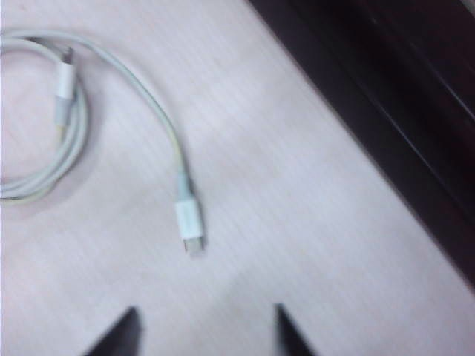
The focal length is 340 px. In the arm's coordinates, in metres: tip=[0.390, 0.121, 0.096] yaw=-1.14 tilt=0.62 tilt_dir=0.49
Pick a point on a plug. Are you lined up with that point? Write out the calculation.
Plug: pixel (188, 222)
Where the gripper would land if it went straight down: (228, 269)
Offset right in the picture: about -0.018 m
Offset up in the picture: about 0.020 m
Picture right, in the arm's axes = (cos(yaw), sin(yaw)) = (cos(-1.14), sin(-1.14)) = (0.418, -0.909)
Picture up, in the arm's axes = (-sin(yaw), cos(yaw)) = (0.909, 0.418)
Move = offset right * picture right + offset up * picture up = -0.018 * (0.418, -0.909) + 0.020 * (0.909, 0.418) = (0.011, 0.025) m
Goal = tip + move = (0.390, 0.121) + (0.011, 0.025) = (0.401, 0.146) m
Distance to move = sqrt(0.011^2 + 0.025^2) = 0.027 m
Lined up (within 0.02 m)? 0.027 >= 0.02, so no
